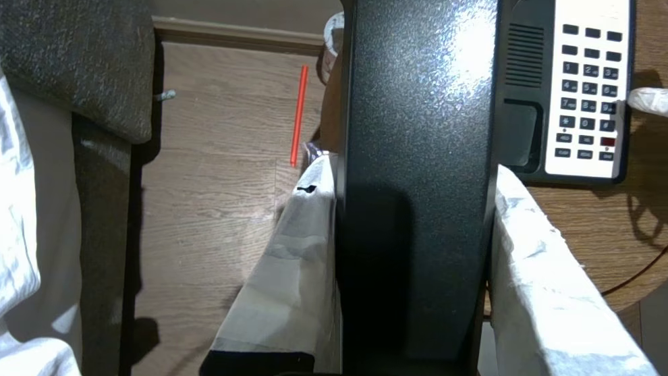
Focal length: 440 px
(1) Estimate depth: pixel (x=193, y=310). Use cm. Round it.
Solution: 90 cm.
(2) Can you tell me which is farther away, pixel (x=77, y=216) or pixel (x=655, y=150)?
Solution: Pixel (x=77, y=216).
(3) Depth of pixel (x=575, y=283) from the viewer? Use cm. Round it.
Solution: 8 cm.
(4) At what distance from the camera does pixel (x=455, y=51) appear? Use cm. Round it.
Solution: 9 cm.
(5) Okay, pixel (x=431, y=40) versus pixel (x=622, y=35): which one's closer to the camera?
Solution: Pixel (x=431, y=40).
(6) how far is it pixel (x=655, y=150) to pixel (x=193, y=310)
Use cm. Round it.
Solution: 82 cm.
